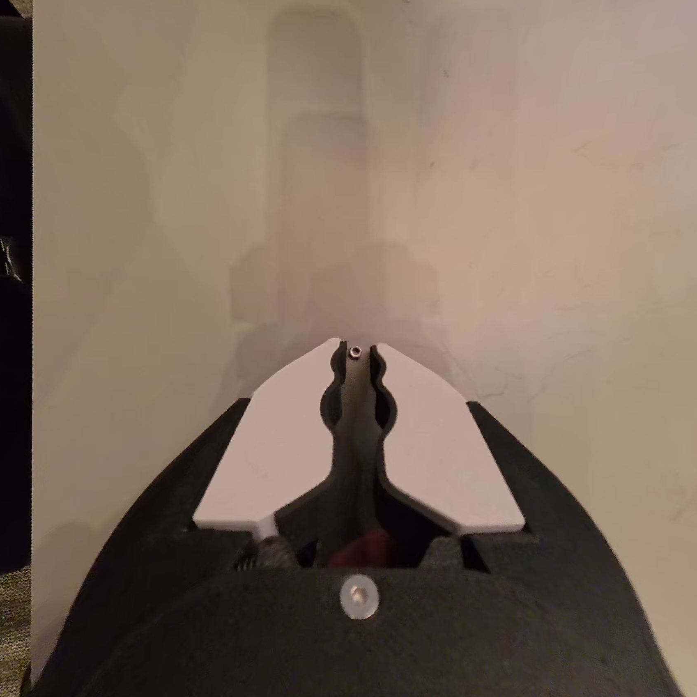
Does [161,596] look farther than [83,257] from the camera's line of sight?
No

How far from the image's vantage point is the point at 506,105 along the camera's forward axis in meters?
0.176

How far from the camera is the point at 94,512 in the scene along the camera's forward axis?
13.3cm

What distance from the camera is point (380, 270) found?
15.7cm

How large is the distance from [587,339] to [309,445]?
5.63 inches

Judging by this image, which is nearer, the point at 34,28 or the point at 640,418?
the point at 640,418

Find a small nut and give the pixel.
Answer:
[354,352]

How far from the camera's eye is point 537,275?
0.157m

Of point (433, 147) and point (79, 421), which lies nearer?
point (79, 421)

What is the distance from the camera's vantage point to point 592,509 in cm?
13.4

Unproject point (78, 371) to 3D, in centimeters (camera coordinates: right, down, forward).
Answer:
(-11.4, 1.0, 14.5)

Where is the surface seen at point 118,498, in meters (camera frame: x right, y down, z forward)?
(-0.092, 0.061, 0.134)

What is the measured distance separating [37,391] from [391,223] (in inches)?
6.74

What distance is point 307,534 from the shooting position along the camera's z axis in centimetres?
7.1

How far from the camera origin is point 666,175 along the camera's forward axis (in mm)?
169

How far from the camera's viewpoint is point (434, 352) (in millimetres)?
149

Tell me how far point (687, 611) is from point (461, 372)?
134mm

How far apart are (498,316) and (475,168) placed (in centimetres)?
7.7
